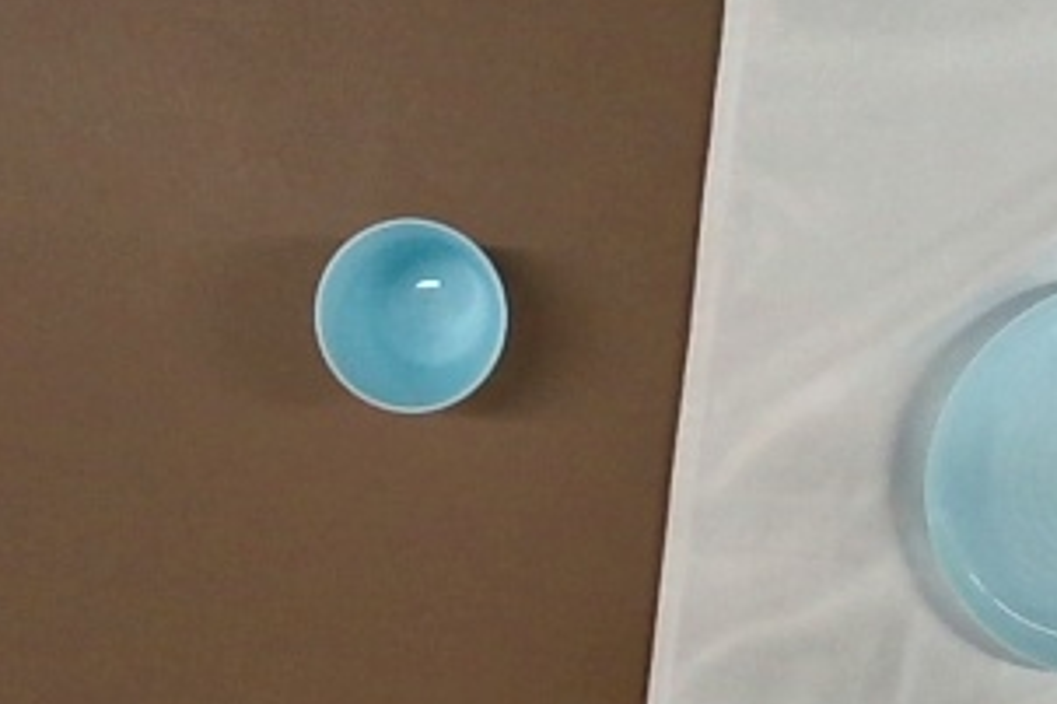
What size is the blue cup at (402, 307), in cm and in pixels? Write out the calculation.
Actual span ~ 8.6 cm
Edge pixels: (341, 246), (482, 388)
Span in pixels = sqrt((482 - 341)**2 + (388 - 246)**2) = 200 px
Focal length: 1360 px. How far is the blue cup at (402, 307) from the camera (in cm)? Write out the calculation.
Depth = focal length * actual span / span in pixels = 1360 * 8.6 / 200 = 58.5 cm
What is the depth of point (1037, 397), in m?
0.617
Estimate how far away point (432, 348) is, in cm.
61.6
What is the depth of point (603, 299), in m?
0.620
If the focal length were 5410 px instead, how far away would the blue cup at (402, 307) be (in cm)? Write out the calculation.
Depth = focal length * actual span / span in pixels = 5410 * 8.6 / 200 = 232.6 cm
